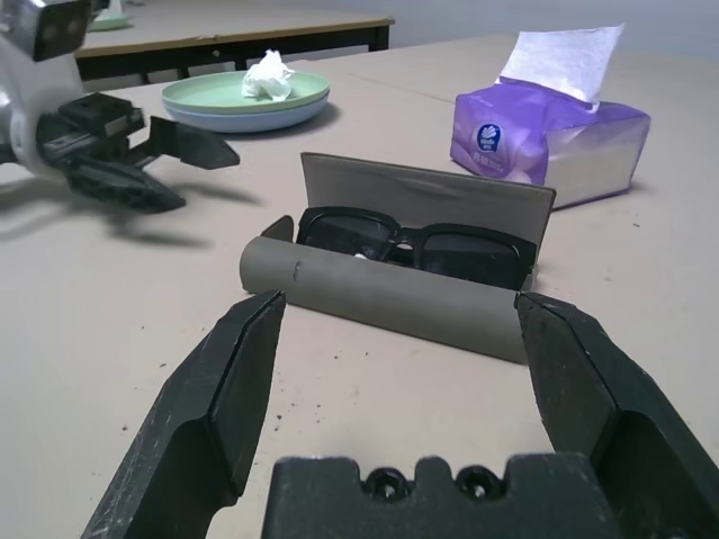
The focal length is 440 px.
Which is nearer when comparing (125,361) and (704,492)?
(704,492)

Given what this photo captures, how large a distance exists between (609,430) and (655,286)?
21.6cm

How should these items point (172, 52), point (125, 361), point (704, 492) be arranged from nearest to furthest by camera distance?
1. point (704, 492)
2. point (125, 361)
3. point (172, 52)

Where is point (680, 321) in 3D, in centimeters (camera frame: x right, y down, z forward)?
(16.6, 2.7, 22.9)

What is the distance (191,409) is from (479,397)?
13.8 cm

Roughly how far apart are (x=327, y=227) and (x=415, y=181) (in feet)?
0.192

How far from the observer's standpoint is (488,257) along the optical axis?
22.9 cm

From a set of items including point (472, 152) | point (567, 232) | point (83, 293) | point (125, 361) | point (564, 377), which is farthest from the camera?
point (472, 152)

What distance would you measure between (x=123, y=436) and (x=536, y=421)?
160 mm

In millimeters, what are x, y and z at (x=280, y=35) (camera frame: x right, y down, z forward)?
(-214, -637, 1191)

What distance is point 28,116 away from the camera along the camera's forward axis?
27.3 centimetres

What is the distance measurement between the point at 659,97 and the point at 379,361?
2.148 feet

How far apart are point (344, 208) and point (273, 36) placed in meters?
1.118

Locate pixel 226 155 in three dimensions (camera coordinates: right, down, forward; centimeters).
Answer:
(-9.4, -8.1, 31.1)

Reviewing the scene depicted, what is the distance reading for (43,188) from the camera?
34.2 centimetres

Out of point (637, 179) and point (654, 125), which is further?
point (654, 125)

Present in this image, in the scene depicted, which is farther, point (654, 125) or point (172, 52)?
point (172, 52)

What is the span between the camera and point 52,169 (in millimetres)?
289

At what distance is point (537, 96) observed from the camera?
347 mm

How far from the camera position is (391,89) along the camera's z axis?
62.8 centimetres

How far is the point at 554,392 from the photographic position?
0.328 ft

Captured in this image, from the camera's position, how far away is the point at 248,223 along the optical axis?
30.3 cm

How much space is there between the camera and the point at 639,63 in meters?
0.845
